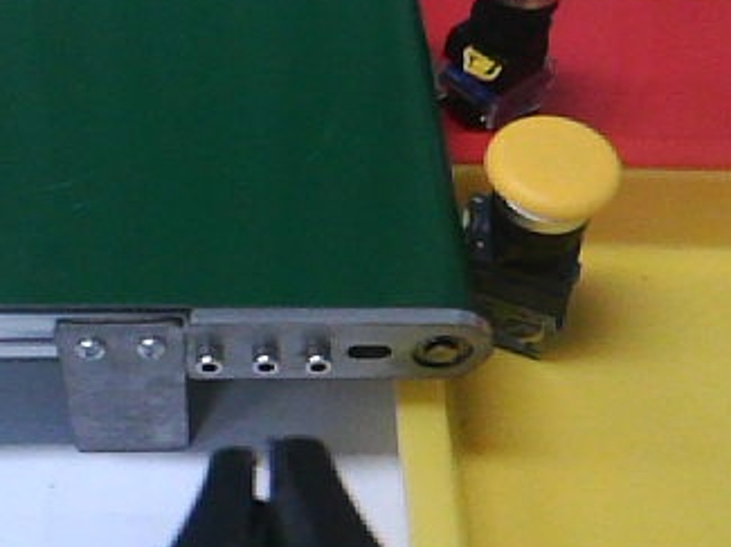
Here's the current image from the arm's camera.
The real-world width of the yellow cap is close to 3.6 cm.
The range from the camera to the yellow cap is 31.1 cm.
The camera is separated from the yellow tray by 32.8 cm.
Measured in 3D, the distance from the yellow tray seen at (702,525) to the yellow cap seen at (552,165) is 11.7 cm.
